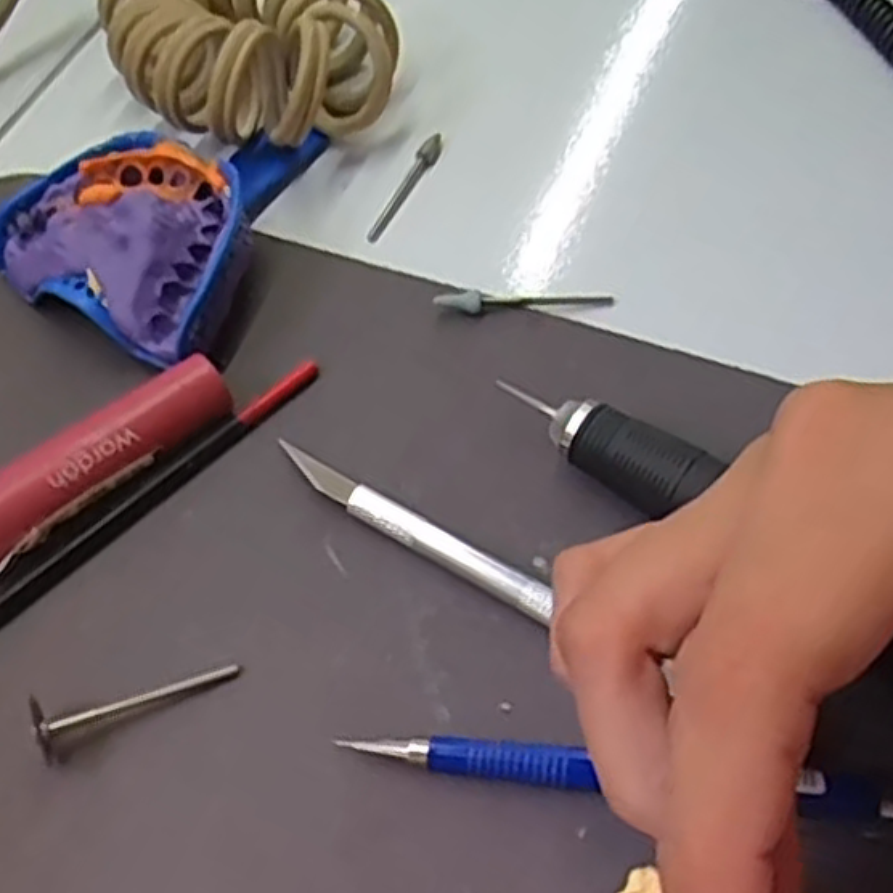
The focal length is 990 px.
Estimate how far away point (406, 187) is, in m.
0.296
